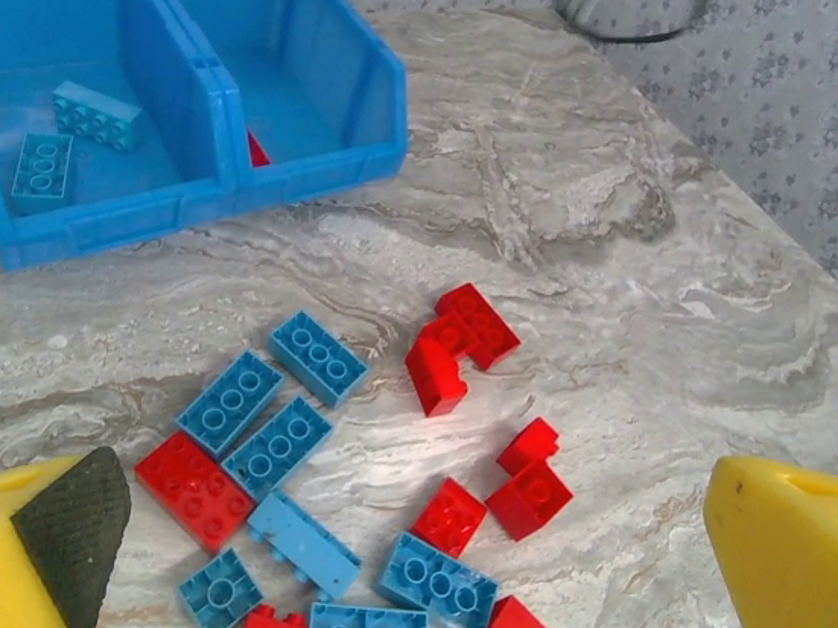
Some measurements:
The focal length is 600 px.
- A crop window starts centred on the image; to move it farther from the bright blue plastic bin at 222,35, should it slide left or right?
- Right.
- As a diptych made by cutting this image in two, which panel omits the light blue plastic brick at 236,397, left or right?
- Right.
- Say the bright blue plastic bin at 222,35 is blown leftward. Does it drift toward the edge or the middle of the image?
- The edge.
